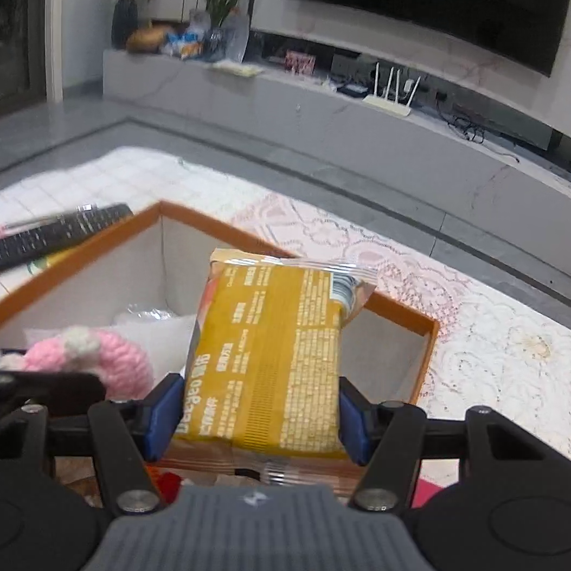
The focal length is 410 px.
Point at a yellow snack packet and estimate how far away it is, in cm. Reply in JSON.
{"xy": [263, 365], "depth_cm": 12.3}
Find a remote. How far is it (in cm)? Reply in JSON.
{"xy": [27, 245], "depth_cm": 37.6}
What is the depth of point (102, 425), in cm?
8.2
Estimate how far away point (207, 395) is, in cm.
11.7
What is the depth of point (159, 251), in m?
0.30
